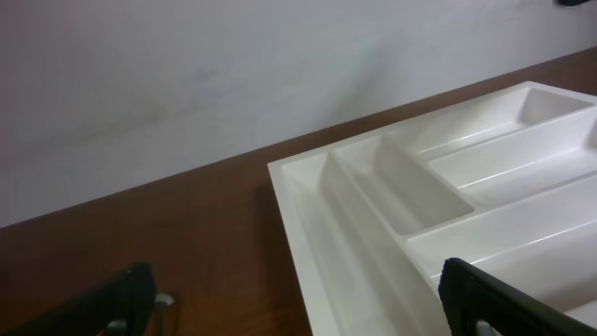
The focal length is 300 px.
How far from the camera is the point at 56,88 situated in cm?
50.0

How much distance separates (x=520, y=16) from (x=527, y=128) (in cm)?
40.3

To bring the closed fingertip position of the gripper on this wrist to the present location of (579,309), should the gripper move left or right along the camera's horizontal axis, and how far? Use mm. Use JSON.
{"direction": "right", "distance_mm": 180}

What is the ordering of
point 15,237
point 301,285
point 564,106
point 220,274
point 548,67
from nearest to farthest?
point 301,285 < point 220,274 < point 564,106 < point 15,237 < point 548,67

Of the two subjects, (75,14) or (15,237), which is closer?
(75,14)

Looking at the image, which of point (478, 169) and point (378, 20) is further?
point (378, 20)

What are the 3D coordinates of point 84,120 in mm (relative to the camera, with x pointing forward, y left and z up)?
(530, 381, 85)

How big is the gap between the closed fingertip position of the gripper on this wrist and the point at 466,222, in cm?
23.0

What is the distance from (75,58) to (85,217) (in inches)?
10.78

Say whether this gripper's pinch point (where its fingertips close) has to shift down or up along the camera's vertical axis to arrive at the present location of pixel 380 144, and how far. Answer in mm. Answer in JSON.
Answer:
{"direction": "up", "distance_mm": 69}

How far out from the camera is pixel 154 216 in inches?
19.39

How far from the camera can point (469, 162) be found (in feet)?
1.20

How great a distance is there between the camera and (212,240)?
402mm

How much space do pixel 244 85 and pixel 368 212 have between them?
1.189ft

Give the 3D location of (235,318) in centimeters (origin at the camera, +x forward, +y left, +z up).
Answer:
(29.0, 6.2, -14.4)

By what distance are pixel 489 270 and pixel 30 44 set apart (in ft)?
2.26

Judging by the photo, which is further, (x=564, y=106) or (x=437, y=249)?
(x=564, y=106)

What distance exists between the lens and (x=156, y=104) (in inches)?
21.38

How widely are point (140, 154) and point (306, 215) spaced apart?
0.37m

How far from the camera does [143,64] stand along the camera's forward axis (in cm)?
51.3

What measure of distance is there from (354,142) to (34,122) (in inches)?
21.30

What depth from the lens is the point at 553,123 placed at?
1.207 ft

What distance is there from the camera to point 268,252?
0.36 metres

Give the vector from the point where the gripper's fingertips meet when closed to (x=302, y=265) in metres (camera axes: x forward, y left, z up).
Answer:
(0.162, -0.003, -0.049)

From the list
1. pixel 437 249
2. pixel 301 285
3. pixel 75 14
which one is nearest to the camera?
pixel 301 285

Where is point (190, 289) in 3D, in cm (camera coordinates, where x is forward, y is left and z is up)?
(33.6, 12.2, -13.5)

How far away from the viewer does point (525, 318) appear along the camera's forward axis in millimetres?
61
